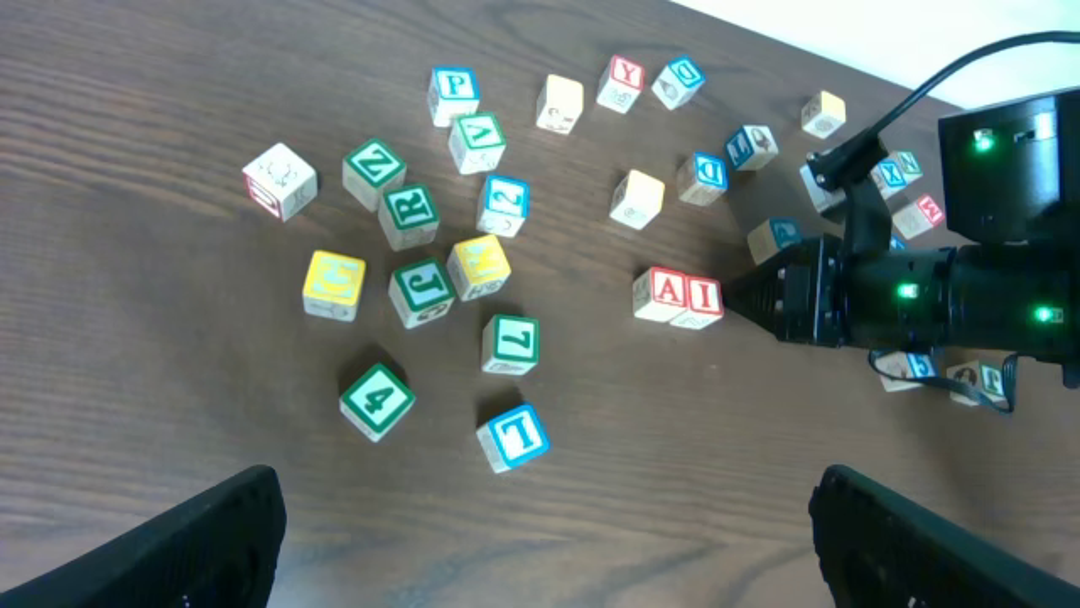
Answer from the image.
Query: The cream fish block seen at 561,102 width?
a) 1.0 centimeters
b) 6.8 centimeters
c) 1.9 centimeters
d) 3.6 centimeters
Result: d
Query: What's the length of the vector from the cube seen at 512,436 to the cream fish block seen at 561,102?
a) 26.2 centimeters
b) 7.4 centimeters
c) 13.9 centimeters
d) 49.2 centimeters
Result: a
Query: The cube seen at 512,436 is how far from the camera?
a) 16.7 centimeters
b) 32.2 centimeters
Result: b
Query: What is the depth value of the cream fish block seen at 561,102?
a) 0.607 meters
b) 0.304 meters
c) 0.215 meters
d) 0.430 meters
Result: d
